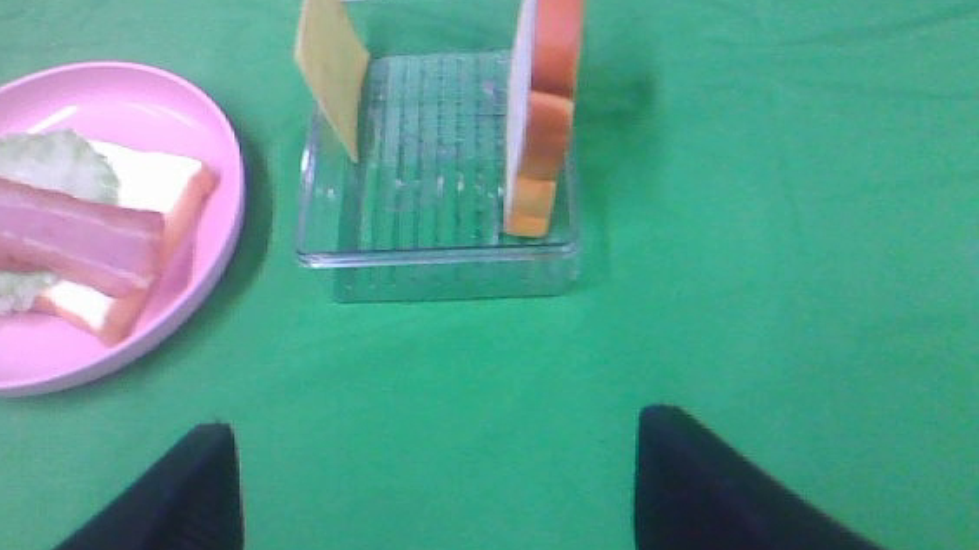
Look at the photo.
**Question:** Question for the scene: gripper goes 700mm ahead in its facing direction — is the yellow cheese square still beyond it? Return a boolean.
**Answer:** false

**Question:** move needed by the fingertips to reach the bread slice at pixel x=549, y=28, gripper frame
Tell me briefly.
**Answer:** 54mm right, 31mm up and 248mm forward.

**Question:** Looking down the gripper's axis, how far ahead of the tips is the round pink plate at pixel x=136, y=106? Tell me briefly.
**Answer:** About 415mm along the axis.

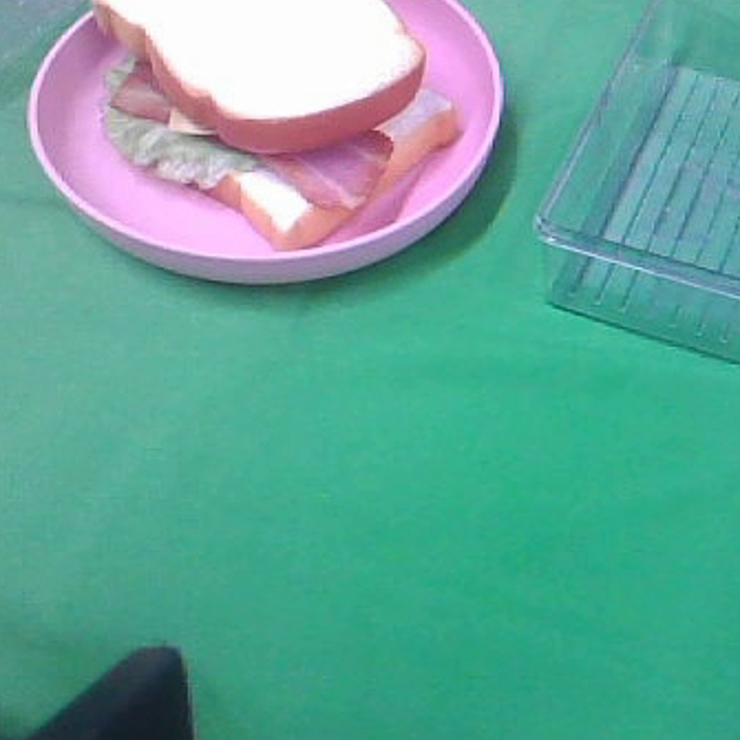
**Question:** Question for the scene: gripper goes 200mm ahead in its facing direction — is the round pink plate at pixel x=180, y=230 still beyond it? Return a boolean.
**Answer:** true

**Question:** move needed by the fingertips to reach the bread slice at pixel x=268, y=43, gripper frame
Tell me briefly.
**Answer:** 83mm left, 55mm up and 398mm forward.

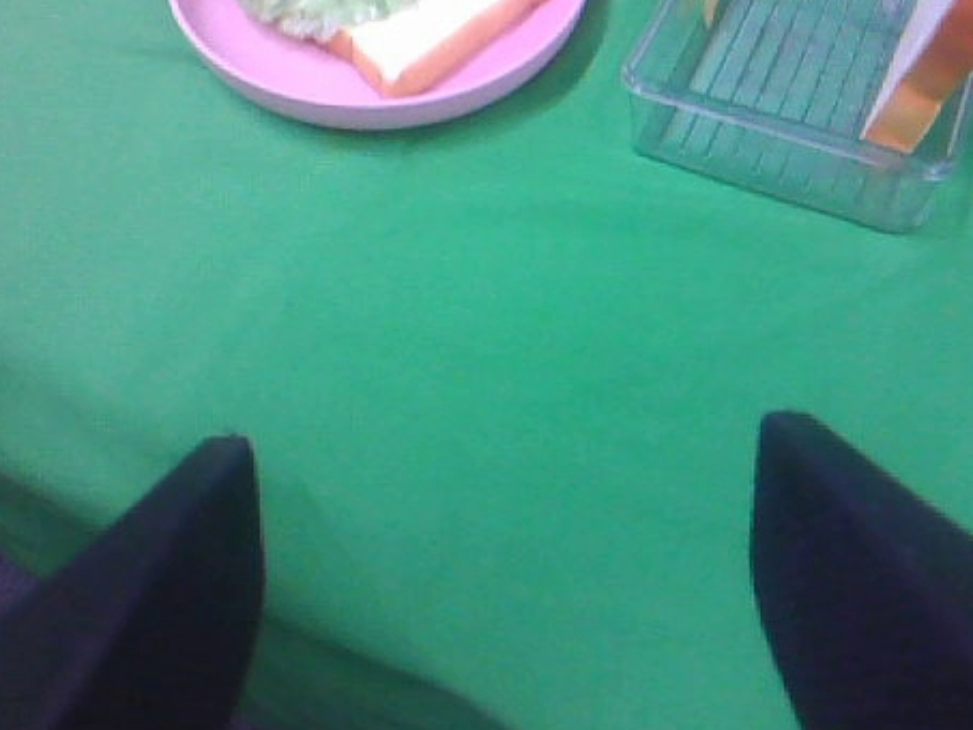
**Question:** Question for the scene: gripper goes 300mm ahead in its facing direction — is the bread slice at pixel x=409, y=50 still beyond it? Return a boolean.
**Answer:** true

